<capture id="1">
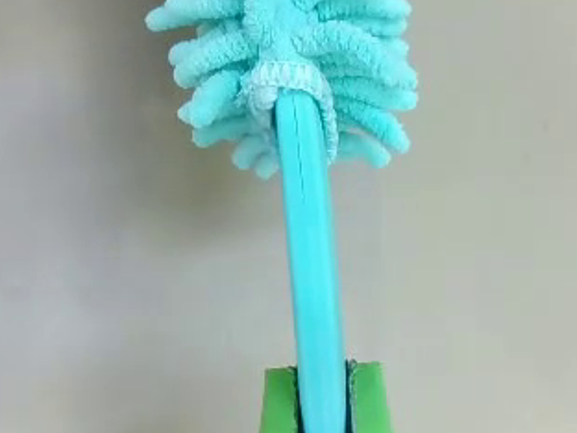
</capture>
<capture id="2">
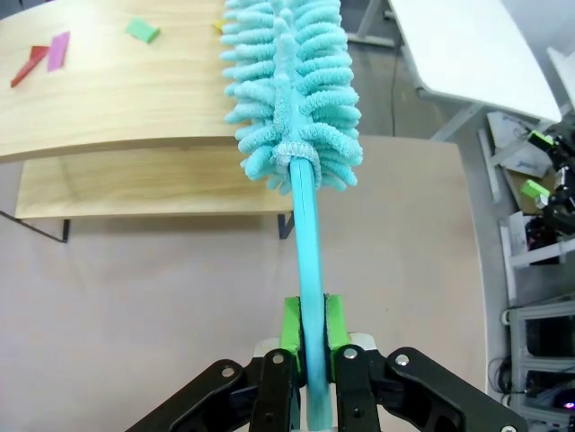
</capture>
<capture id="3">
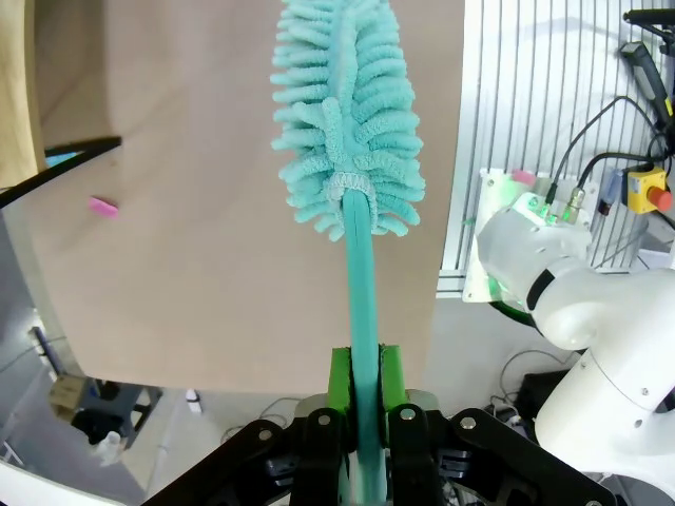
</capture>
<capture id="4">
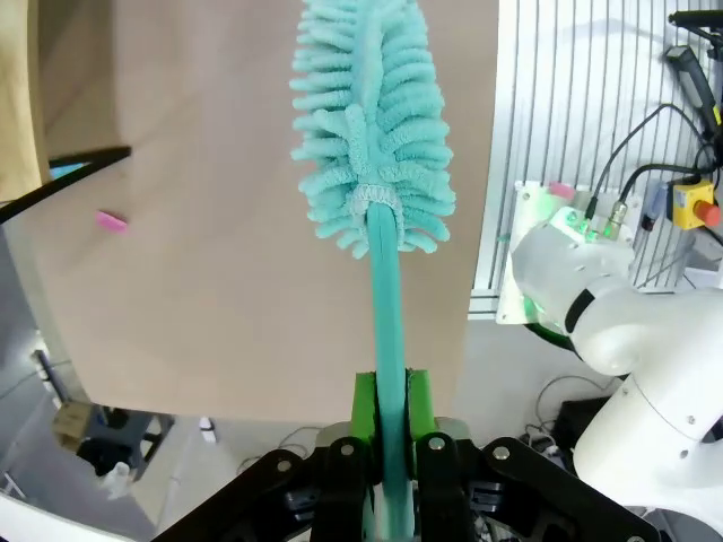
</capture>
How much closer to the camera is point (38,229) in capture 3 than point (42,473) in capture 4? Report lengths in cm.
176.4 cm

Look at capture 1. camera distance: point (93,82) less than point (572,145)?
yes

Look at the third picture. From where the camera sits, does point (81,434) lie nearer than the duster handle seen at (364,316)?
no

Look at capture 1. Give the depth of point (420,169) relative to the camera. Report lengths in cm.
33.9 cm

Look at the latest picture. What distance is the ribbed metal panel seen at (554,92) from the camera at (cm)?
49.9 cm

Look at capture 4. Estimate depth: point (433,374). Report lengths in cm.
55.0 cm

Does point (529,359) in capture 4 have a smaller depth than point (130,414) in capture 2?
no

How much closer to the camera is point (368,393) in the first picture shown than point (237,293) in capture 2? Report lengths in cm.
38.6 cm

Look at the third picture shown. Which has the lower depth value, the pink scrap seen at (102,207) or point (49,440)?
the pink scrap seen at (102,207)

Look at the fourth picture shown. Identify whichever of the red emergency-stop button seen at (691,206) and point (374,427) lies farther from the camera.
the red emergency-stop button seen at (691,206)

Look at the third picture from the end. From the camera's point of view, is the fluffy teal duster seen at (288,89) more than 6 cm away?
yes

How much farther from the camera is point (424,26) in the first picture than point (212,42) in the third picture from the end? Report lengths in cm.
13.2 cm

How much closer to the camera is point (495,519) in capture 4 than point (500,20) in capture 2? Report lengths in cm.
77.4 cm

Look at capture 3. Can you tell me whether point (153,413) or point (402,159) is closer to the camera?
point (402,159)

